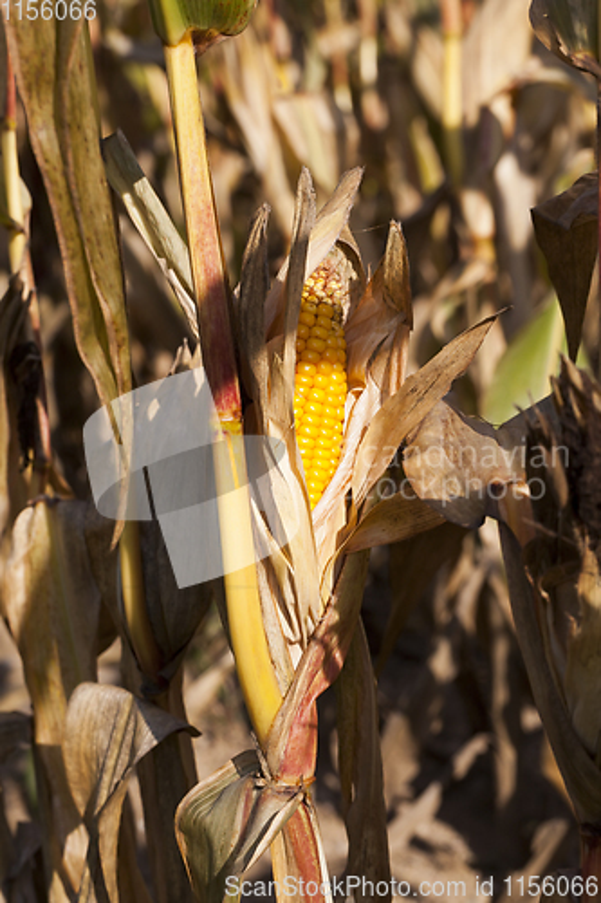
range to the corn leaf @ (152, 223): 0.602 m
